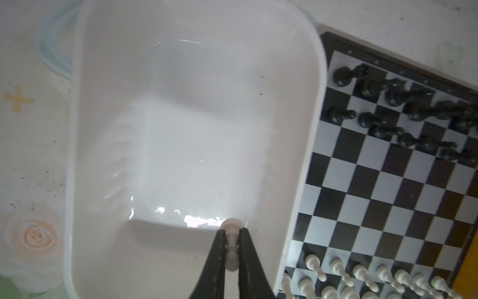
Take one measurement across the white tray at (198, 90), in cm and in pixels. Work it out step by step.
Actual size ~ 16.4 cm
Opposite edges: (69, 148), (310, 151)
Apparent size = sqrt((310 - 69)**2 + (151 - 148)**2) = 241 px
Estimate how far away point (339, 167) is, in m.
0.186
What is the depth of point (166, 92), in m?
0.169
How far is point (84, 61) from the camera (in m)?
0.104
